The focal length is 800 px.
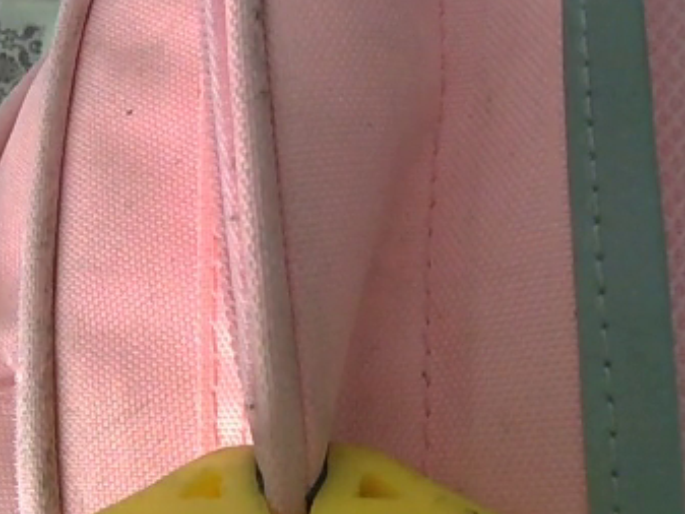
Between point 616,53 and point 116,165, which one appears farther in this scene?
point 116,165

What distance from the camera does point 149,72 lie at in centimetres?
11.4

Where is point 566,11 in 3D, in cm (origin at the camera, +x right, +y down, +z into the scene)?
(2.7, -3.0, 9.7)

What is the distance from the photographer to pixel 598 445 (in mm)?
90

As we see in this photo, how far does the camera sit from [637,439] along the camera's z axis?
89 millimetres

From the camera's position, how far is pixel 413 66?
10.0 cm

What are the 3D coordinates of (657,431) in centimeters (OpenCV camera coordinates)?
(3.3, 1.8, 8.9)

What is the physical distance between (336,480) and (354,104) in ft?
0.138

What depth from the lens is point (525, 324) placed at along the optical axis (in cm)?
9.6

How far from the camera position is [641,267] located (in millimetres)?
92

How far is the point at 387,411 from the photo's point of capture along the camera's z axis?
0.314 feet

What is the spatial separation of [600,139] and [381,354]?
3.6cm

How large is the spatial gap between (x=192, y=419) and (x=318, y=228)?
3.2 centimetres

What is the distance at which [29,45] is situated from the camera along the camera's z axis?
30.39 inches

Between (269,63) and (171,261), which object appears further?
(171,261)

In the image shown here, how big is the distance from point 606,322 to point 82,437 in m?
0.070

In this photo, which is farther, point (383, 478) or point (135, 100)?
point (135, 100)

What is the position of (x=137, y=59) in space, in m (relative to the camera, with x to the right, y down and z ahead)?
(-0.031, -0.029, 0.116)

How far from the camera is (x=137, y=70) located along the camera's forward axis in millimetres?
115
